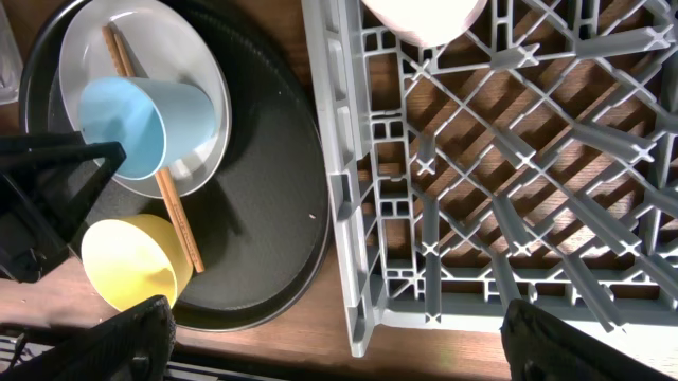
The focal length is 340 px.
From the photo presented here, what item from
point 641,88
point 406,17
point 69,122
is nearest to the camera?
point 406,17

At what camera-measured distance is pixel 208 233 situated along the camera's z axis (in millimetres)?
377

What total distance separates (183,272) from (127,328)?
31.5cm

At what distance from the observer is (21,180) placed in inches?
7.86

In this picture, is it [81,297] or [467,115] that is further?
[81,297]

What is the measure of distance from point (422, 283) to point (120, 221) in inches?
12.00

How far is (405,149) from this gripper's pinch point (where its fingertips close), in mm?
202

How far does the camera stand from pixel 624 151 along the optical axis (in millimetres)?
181

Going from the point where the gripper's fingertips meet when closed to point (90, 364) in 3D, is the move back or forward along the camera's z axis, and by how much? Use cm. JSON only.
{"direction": "back", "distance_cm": 3.0}

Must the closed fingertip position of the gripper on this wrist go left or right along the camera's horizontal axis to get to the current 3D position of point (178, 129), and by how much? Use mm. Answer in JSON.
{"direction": "left", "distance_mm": 120}

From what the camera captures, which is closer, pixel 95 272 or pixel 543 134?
pixel 543 134

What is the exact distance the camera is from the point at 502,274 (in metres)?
0.272

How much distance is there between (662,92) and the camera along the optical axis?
0.225 m

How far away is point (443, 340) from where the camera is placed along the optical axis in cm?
34.2

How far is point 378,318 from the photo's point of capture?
30.1cm

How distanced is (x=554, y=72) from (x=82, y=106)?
34.3cm

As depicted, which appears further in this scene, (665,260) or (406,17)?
(665,260)

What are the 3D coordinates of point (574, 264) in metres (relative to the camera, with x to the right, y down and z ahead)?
(0.188, 0.059, 0.268)

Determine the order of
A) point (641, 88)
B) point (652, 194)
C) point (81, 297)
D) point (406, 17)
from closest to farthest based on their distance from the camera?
1. point (406, 17)
2. point (641, 88)
3. point (652, 194)
4. point (81, 297)

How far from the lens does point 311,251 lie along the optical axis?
347mm

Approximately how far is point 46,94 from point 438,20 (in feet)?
1.361

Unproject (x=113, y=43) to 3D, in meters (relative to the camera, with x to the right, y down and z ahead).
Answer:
(-0.210, -0.138, 0.322)

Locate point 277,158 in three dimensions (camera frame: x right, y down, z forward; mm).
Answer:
(-56, -30, 325)

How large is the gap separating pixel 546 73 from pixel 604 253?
0.150 m

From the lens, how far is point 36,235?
211 mm

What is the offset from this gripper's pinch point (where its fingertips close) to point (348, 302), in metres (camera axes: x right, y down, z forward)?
(0.008, 0.042, 0.139)

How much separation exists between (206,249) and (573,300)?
35.6cm
